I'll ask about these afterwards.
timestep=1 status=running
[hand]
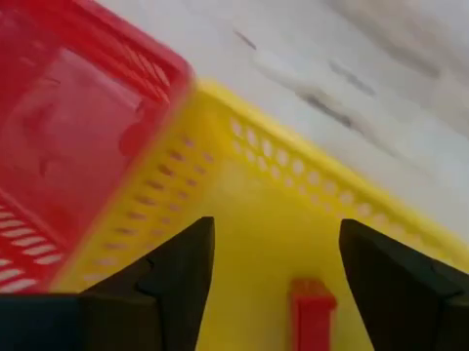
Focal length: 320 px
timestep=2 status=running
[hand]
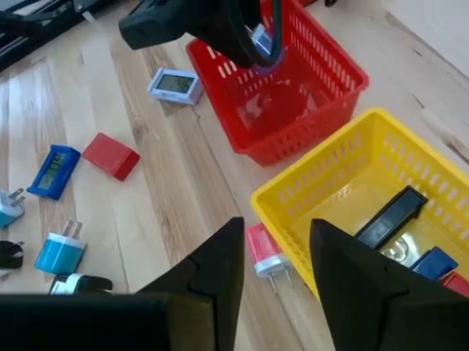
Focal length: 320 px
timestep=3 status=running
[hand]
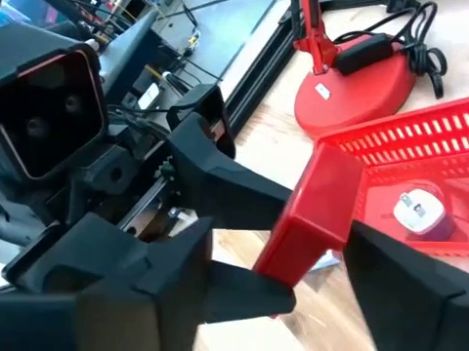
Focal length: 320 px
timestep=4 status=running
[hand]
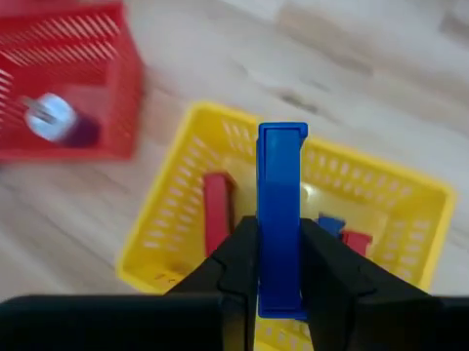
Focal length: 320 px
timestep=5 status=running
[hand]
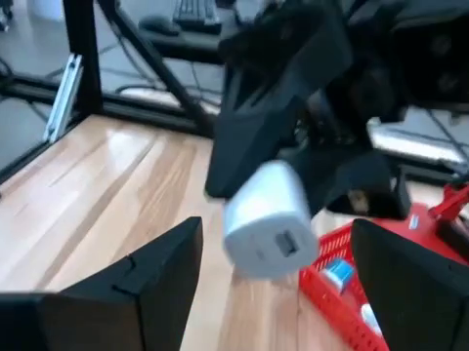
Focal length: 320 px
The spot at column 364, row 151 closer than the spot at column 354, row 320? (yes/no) yes
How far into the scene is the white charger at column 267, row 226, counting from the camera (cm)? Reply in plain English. It's 9.6 centimetres away.
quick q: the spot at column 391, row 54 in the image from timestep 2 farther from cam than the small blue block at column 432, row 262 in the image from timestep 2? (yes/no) yes
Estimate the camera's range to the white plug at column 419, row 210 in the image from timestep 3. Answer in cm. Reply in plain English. 22.5 centimetres from the camera.
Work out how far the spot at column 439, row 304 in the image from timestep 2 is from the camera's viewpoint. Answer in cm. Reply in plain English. The spot at column 439, row 304 in the image from timestep 2 sits about 4.3 centimetres away.
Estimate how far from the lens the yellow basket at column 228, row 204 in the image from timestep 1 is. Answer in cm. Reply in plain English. Approximately 16.1 centimetres.
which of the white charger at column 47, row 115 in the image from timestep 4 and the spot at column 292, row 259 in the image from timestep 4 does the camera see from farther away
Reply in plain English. It's the white charger at column 47, row 115 in the image from timestep 4.
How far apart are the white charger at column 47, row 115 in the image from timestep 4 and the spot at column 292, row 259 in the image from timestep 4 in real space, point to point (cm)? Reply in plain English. Roughly 21.8 centimetres.
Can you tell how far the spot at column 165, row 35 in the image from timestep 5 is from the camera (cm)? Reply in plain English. That's 86.7 centimetres.
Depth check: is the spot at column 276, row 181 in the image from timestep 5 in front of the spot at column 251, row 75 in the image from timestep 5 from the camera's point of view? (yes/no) yes
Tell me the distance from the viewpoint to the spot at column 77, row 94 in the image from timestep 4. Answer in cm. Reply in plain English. 28.1 centimetres or so.
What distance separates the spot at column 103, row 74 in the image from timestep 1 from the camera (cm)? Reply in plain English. Depth: 17.7 centimetres.
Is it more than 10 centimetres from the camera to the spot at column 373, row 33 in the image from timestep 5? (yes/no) yes
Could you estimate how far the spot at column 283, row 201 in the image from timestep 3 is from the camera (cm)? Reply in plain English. Around 12.6 centimetres.
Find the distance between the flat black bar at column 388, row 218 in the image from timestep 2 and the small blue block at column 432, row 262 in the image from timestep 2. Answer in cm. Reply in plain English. The distance is about 3.6 centimetres.
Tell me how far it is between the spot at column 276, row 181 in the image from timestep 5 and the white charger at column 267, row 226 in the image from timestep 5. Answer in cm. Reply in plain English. My estimate is 1.7 centimetres.
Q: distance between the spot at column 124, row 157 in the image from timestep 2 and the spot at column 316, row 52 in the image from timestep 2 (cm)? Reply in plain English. roughly 22.0 centimetres
